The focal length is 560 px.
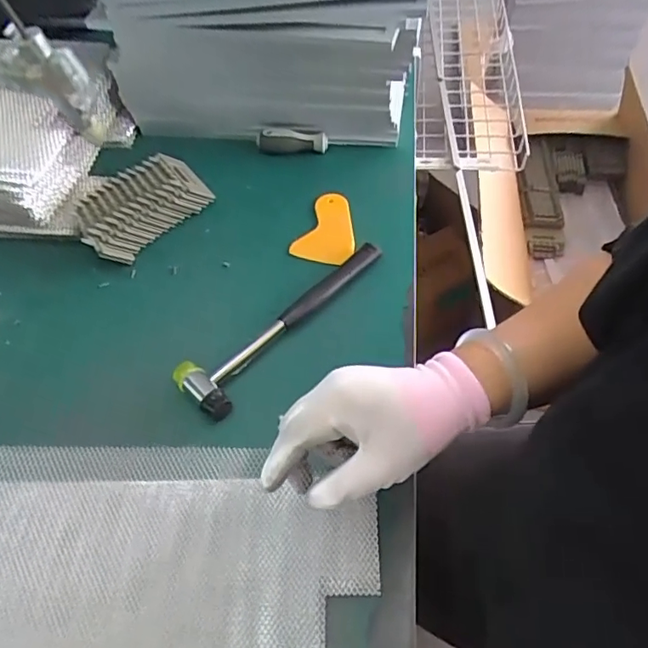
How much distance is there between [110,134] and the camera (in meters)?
0.722

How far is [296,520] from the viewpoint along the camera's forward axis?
42.7 cm

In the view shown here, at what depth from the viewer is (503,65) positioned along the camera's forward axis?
3.591 ft

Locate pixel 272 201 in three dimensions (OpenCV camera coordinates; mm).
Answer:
(-61, -145, 660)

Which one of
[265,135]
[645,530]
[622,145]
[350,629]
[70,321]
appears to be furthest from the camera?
[622,145]

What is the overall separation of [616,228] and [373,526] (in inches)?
36.92

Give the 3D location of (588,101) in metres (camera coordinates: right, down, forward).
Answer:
(0.779, -0.654, 1.637)

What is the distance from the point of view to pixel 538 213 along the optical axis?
1.126 metres

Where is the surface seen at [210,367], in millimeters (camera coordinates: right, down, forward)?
(-117, 45, 573)

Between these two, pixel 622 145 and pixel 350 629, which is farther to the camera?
pixel 622 145

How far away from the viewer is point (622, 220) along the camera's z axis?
3.741 ft

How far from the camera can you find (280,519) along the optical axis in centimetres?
42.8

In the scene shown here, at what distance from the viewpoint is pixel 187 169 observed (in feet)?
2.183

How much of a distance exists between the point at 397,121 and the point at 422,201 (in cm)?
64.7

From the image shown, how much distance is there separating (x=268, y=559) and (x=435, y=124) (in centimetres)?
80.5

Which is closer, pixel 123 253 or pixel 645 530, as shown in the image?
pixel 645 530

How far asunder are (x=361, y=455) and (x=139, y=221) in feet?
1.258

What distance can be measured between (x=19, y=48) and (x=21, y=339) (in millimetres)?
430

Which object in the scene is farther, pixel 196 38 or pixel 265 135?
pixel 265 135

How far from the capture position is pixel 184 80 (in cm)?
66.3

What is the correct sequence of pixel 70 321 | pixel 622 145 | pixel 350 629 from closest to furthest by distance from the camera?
pixel 350 629 → pixel 70 321 → pixel 622 145

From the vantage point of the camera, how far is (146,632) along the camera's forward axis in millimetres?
403

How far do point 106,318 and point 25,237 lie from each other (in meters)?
0.150
